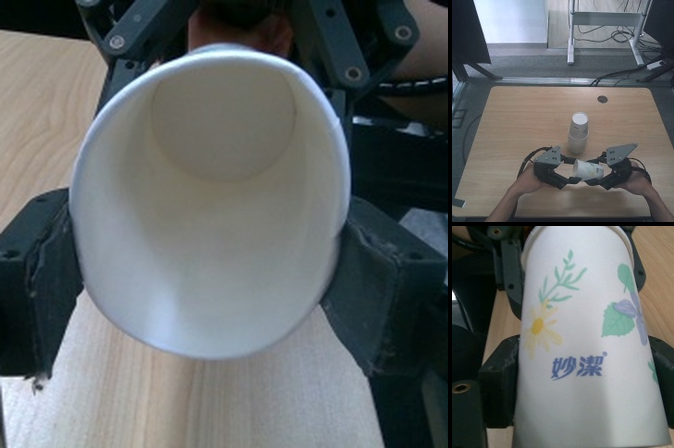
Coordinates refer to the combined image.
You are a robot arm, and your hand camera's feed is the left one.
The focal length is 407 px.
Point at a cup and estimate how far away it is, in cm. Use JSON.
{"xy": [214, 197], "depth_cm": 14.3}
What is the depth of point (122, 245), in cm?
11.0
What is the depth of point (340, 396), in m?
0.197
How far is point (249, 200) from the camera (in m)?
0.136
